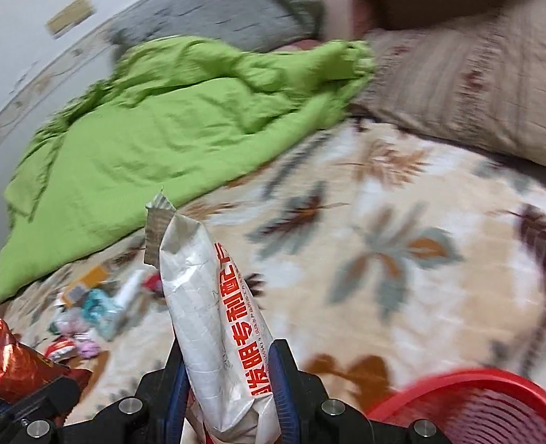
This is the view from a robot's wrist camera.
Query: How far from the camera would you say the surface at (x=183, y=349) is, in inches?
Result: 3.6
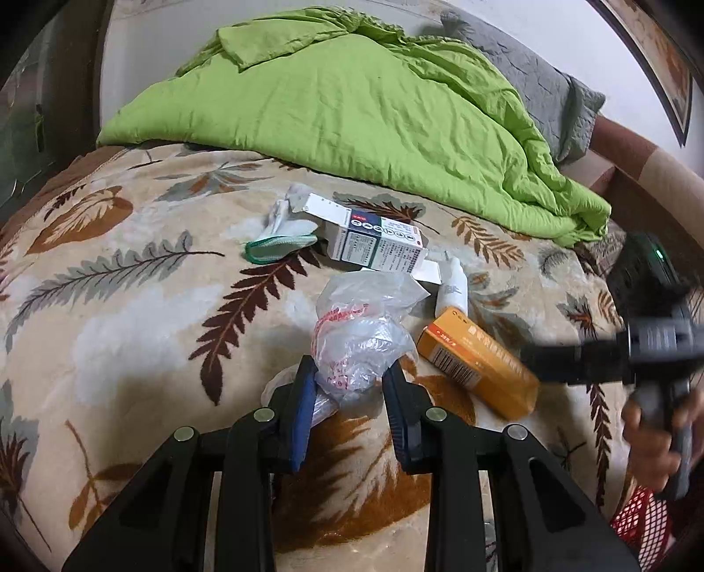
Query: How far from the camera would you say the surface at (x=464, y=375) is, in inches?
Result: 7.1
